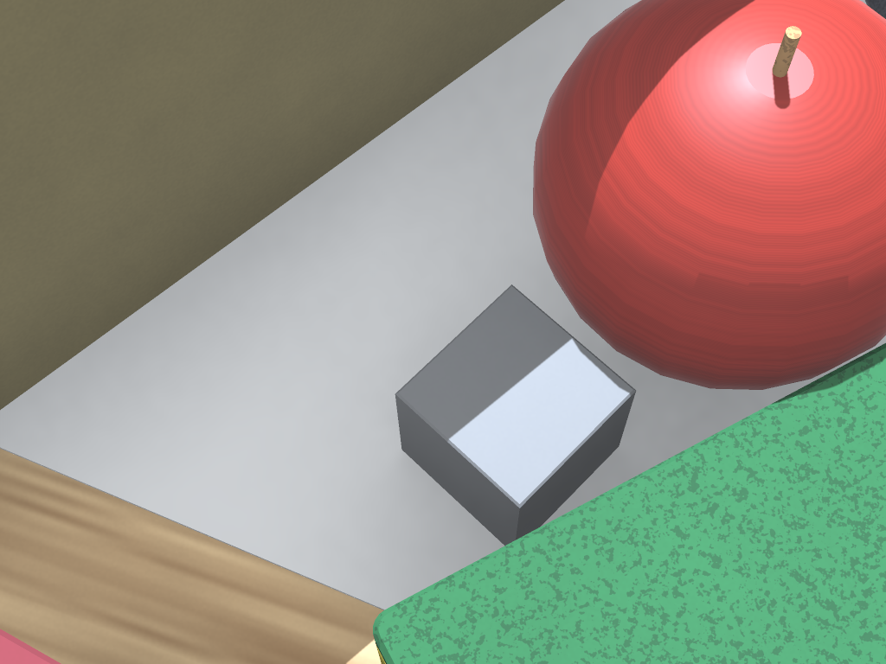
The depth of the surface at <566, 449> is 0.238 m.
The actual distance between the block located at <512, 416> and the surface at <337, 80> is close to 0.081 m.
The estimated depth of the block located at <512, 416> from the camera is 0.241 m.
